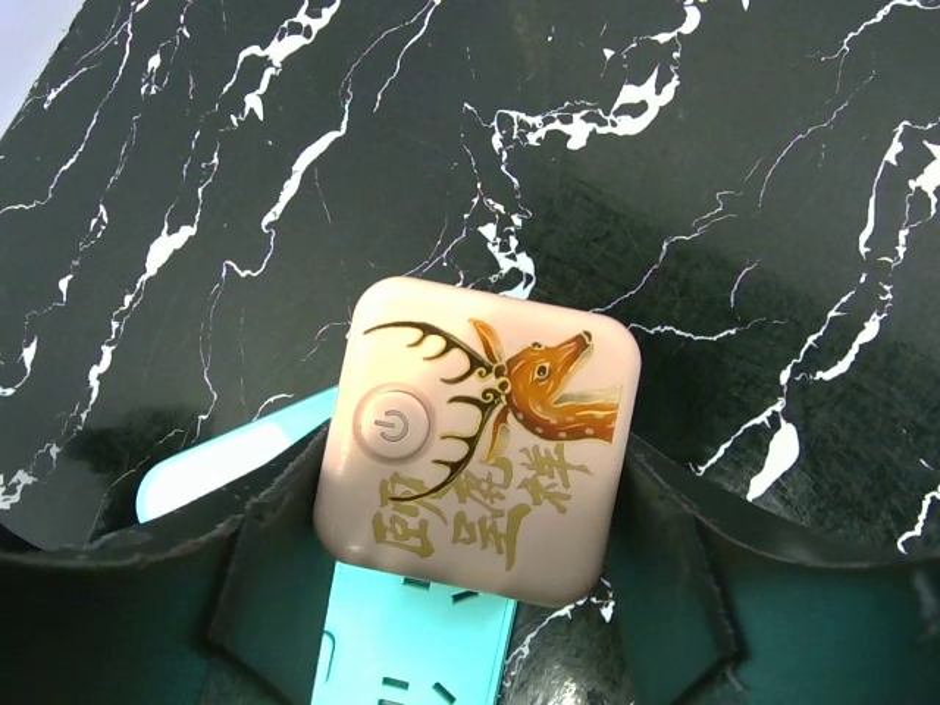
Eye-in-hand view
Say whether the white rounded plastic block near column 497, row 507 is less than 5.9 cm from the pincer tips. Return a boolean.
True

